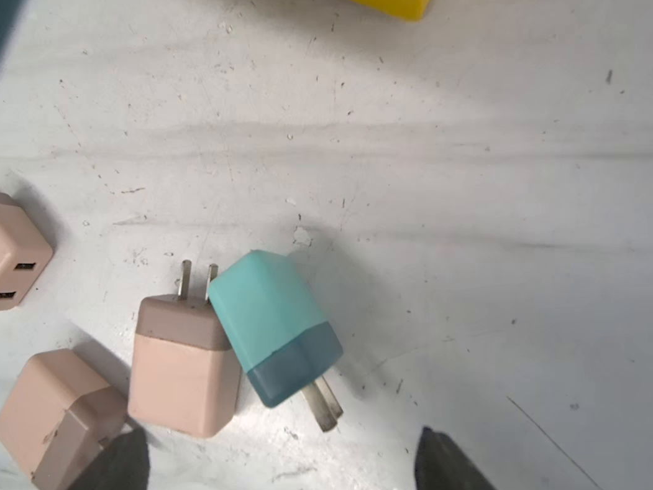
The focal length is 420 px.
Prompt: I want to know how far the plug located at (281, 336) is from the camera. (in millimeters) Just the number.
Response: 139

